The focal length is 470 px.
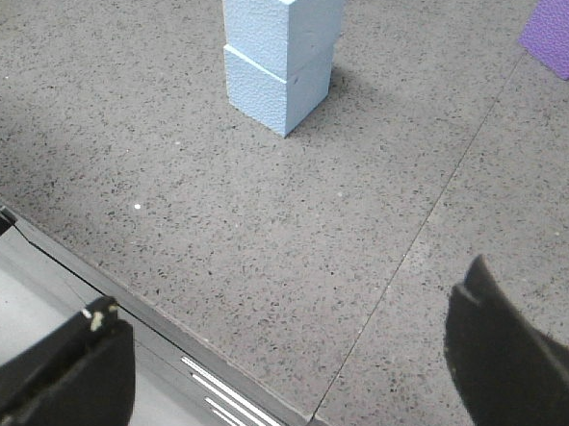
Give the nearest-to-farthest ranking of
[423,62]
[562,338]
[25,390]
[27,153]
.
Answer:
[25,390] < [562,338] < [27,153] < [423,62]

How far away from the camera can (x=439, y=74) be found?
42.1 cm

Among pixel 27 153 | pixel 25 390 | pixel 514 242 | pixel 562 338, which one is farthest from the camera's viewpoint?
pixel 27 153

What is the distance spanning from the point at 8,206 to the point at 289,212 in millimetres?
201

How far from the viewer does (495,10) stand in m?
0.472

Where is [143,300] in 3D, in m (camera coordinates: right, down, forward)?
(-0.090, 0.056, 0.305)

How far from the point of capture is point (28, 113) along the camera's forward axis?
381 mm

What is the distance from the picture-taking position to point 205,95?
0.399 metres

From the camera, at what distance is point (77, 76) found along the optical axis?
40.5 centimetres

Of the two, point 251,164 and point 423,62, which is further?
point 423,62

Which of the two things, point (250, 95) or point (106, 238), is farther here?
point (250, 95)

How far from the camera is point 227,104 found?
15.54 inches

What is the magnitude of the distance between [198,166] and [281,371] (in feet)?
0.532

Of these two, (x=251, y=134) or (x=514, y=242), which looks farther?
(x=251, y=134)

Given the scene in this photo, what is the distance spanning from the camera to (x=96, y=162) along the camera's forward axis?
1.177 ft

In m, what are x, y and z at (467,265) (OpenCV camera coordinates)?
(0.123, 0.036, 0.325)

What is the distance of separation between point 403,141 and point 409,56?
10.3cm

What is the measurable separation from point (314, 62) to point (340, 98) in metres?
0.065

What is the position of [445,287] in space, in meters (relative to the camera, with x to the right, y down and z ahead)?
(0.105, 0.048, 0.316)

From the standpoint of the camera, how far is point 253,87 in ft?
1.168

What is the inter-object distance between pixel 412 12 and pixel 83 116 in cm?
32.3

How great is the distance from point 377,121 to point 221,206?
0.488 feet

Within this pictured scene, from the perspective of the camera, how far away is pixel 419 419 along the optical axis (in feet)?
0.900
